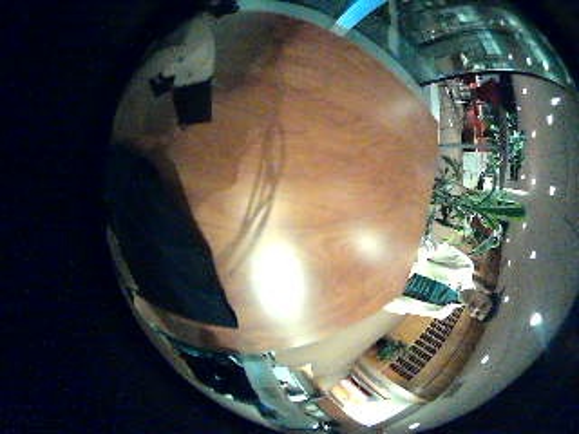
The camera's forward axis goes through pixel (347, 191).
Operator: I'm trying to figure out if the spot at pixel [256, 250] or the spot at pixel [382, 190] is closer to the camera. Which?
Robot: spot at pixel [256, 250]
Operator: Which is the far one, the spot at pixel [230, 156] or the spot at pixel [433, 179]?
Robot: spot at pixel [433, 179]
Operator: I'd like the distance from the camera to the spot at pixel [386, 169]. Answer in centimetres. Leave out the unit.
Robot: 22.8
Operator: For this image, determine the depth of the spot at pixel [248, 263]. Answer in centimetres. Leave out the unit.
Robot: 12.5
Operator: depth of the spot at pixel [236, 165]
Answer in centimetres. Leave out the unit.
Robot: 10.8
